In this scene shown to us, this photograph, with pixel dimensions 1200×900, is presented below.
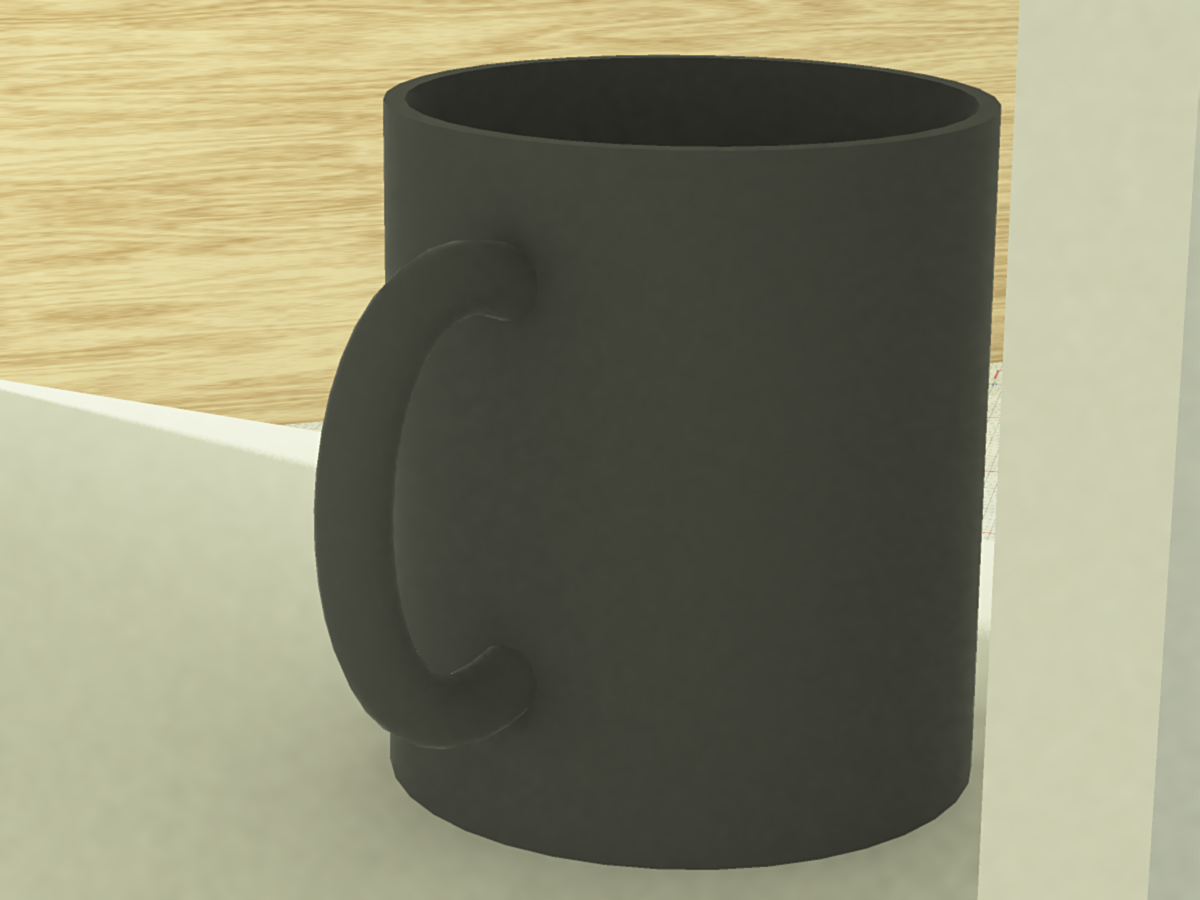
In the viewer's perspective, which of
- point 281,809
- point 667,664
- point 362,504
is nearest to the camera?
point 362,504

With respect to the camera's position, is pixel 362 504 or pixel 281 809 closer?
pixel 362 504

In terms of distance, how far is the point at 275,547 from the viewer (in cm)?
54.1

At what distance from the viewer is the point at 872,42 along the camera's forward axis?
178.22 inches

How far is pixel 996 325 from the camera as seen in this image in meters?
4.733

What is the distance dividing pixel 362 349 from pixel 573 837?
8.0 cm

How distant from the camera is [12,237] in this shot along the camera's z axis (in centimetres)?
413.3

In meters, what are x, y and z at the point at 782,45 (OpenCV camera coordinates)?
(0.277, -0.614, 4.475)

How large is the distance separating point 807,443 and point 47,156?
3.839m

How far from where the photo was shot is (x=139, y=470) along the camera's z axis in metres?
0.589

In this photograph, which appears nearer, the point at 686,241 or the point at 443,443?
the point at 686,241

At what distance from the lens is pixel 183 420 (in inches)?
24.66

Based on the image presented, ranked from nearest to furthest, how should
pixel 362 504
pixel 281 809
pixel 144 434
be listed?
1. pixel 362 504
2. pixel 281 809
3. pixel 144 434

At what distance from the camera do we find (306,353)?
14.209 ft

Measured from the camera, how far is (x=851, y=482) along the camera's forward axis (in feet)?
1.290

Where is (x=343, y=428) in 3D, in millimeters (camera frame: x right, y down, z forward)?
(-32, -3, 364)

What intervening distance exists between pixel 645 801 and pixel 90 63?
12.542ft

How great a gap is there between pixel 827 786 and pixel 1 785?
121 mm

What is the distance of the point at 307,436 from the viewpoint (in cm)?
61.5

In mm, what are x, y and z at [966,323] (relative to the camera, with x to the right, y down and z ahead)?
(50, -17, 404)

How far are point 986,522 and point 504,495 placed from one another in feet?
11.636
